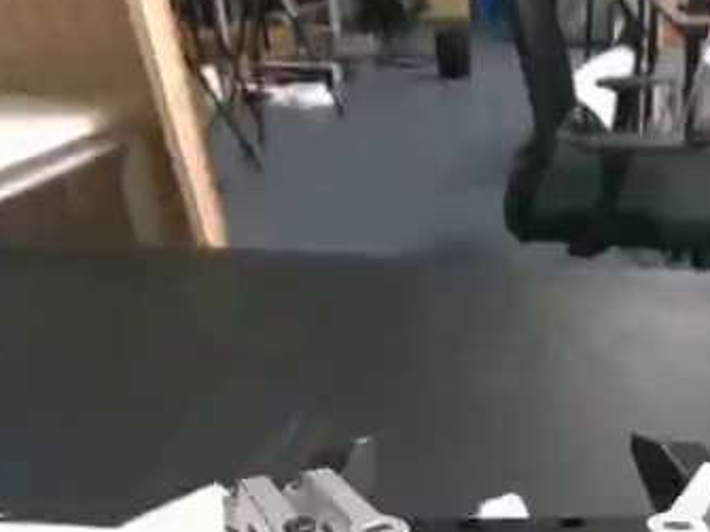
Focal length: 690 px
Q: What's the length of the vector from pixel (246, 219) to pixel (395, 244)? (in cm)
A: Estimated: 72 cm.
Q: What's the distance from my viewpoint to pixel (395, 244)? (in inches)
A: Looks like 103 in.
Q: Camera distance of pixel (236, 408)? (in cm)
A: It's 40 cm away.
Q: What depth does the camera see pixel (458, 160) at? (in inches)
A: The camera is 136 in from pixel (458, 160).
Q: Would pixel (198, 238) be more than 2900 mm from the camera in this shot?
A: no
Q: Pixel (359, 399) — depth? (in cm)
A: Looks like 39 cm.
